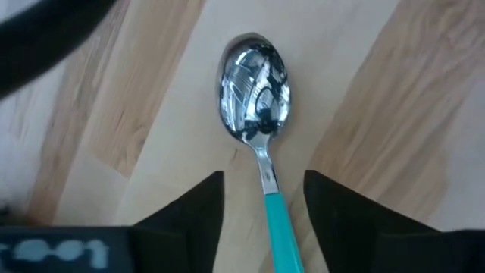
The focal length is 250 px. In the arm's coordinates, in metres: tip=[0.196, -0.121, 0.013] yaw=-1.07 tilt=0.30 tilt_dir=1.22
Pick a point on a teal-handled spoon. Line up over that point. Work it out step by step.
Teal-handled spoon: pixel (258, 83)
Going straight down, the gripper lands at: (271, 170)
Error right in the picture ≈ -0.006 m
Error up in the picture ≈ 0.045 m
Picture right, in the arm's axes = (cos(yaw), sin(yaw)) = (cos(-1.07), sin(-1.07)) = (0.480, -0.877)
Picture up, in the arm's axes = (-sin(yaw), cos(yaw)) = (0.877, 0.480)
Move = error right · picture right + error up · picture up = -0.006 · (0.480, -0.877) + 0.045 · (0.877, 0.480) = (0.037, 0.027) m
Target = tip + move = (0.196, -0.121) + (0.037, 0.027) = (0.233, -0.094) m
Length of the move = √(0.037² + 0.027²) = 0.046 m
Lined up already (within 0.02 m)? 0.046 ≥ 0.02, so no
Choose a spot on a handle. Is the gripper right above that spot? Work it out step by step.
Handle: pixel (276, 227)
Going straight down, the gripper lands at: (271, 170)
Error right in the picture ≈ 0.004 m
Error up in the picture ≈ -0.024 m
Picture right, in the arm's axes = (cos(yaw), sin(yaw)) = (cos(-1.07), sin(-1.07)) = (0.480, -0.877)
Picture up, in the arm's axes = (-sin(yaw), cos(yaw)) = (0.877, 0.480)
Move = error right · picture right + error up · picture up = 0.004 · (0.480, -0.877) + (-0.024) · (0.877, 0.480) = (-0.019, -0.015) m
Target = tip + move = (0.196, -0.121) + (-0.019, -0.015) = (0.177, -0.136) m
Length of the move = √((-0.019)² + (-0.015)²) = 0.024 m
Lined up (within 0.02 m)? 0.024 ≥ 0.02, so no
